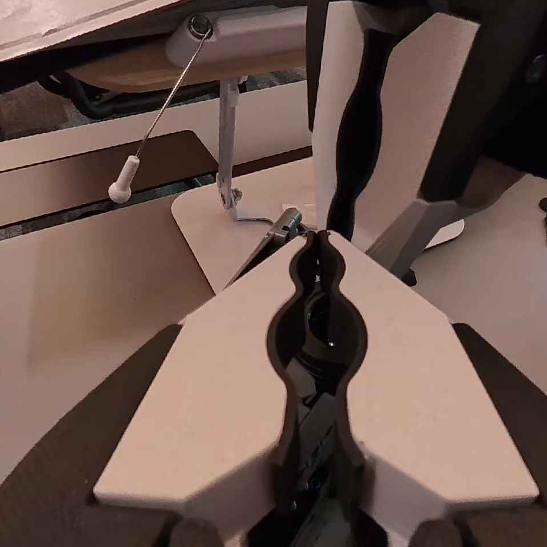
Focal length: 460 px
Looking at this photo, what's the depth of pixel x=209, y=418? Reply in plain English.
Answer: The distance between the lens and pixel x=209, y=418 is 7.6 cm.
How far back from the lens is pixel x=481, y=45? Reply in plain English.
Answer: Along the camera's viewing axis, pixel x=481, y=45 is 9.5 cm out.
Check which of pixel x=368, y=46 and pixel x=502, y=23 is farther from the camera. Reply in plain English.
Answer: Of pixel x=368, y=46 and pixel x=502, y=23, the one farther from the camera is pixel x=368, y=46.
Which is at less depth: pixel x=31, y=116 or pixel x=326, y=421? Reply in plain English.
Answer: Pixel x=31, y=116 and pixel x=326, y=421 differ in depth, and the closer of them is pixel x=326, y=421.
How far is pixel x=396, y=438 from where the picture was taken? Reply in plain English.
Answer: The estimated depth of pixel x=396, y=438 from the camera is 6.9 cm.
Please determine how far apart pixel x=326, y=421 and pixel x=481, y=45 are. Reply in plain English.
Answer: The vector from pixel x=326, y=421 to pixel x=481, y=45 has a length of 12.3 cm.
